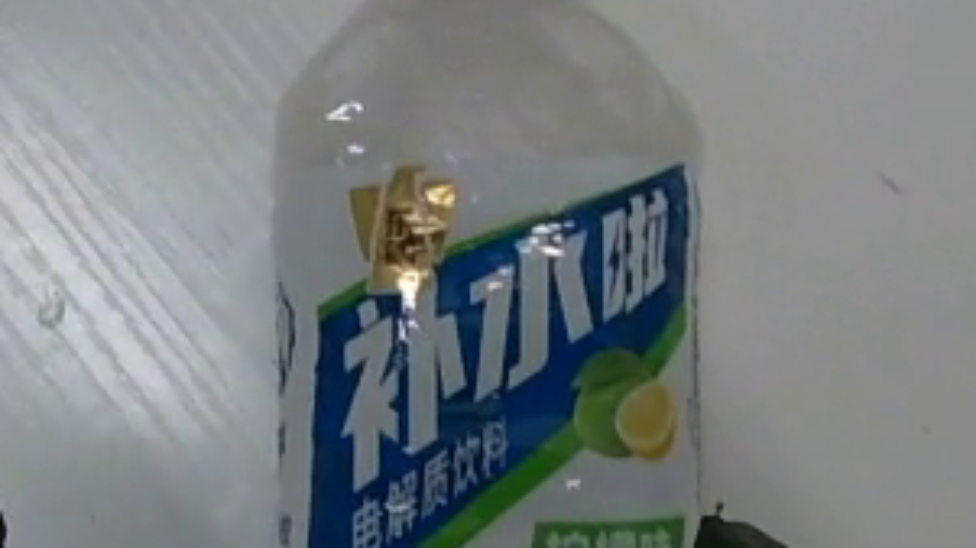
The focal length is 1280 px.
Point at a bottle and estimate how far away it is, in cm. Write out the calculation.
Pixel: (488, 215)
Endpoints: (280, 450), (695, 450)
Span in the image = 695 - 280 = 415 px
Actual span: about 5.9 cm
Depth = focal length * actual span / span in the image = 1280 * 5.9 / 415 = 18.2 cm
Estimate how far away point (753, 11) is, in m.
0.243
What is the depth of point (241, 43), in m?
0.235
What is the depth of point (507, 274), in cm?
17.2
